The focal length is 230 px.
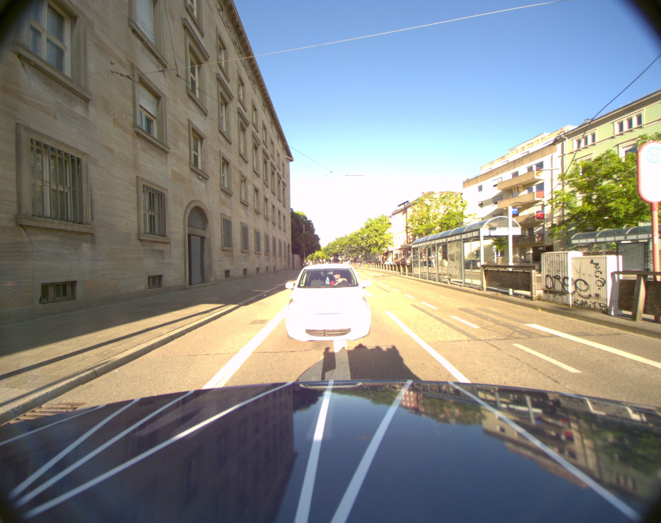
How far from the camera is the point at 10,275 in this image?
535 centimetres

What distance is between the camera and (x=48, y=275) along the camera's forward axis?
6.08 meters

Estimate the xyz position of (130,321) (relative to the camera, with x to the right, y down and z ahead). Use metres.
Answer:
(-5.49, 1.57, 6.33)

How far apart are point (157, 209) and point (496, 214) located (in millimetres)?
43355

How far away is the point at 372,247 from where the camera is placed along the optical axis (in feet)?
223

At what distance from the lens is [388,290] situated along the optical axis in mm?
12473

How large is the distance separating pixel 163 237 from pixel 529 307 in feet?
45.4

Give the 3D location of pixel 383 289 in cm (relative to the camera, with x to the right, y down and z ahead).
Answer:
(277, 140, 1253)

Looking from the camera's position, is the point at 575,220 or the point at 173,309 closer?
the point at 173,309

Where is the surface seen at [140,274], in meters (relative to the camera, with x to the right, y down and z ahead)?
(-7.40, 0.42, 8.99)

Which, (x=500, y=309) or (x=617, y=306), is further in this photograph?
(x=500, y=309)

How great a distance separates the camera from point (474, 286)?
12.1 metres

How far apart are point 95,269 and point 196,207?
20.6ft

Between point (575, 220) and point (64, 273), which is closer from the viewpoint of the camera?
point (64, 273)

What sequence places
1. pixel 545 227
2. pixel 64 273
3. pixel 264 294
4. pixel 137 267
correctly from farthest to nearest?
pixel 545 227
pixel 264 294
pixel 137 267
pixel 64 273

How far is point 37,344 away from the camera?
15.0 feet

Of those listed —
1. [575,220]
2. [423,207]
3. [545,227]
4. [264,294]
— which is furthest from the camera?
[423,207]

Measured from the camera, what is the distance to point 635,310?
470cm

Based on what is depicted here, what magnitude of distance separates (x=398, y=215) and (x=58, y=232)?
6763cm

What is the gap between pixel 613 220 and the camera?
20.3 metres

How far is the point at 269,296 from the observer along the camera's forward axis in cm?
1165

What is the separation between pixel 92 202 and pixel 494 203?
45.7 m

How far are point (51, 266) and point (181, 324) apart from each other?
3.73 metres
